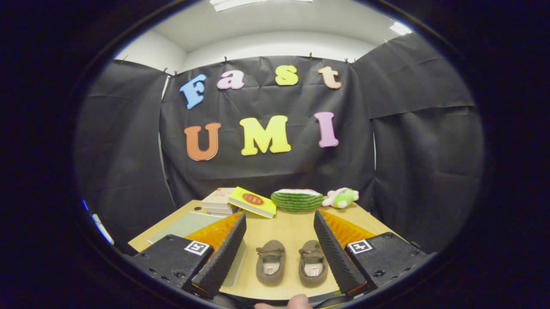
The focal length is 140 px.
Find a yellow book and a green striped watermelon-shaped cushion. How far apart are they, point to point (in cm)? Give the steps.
Yellow book: at (245, 200), depth ≈ 72.8 cm
Green striped watermelon-shaped cushion: at (293, 200), depth ≈ 74.2 cm
Offset across the image ≈ 26.1 cm
Depth offset = 74.2 − 72.8 = 1.4 cm
Total distance = √(offset across the image² + depth offset²) = √(26.1² + 1.4²) = 26.1 cm
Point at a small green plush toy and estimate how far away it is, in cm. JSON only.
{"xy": [342, 196], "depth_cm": 71.9}
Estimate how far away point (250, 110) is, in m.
1.070
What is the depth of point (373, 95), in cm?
95.3
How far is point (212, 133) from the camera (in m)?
1.037
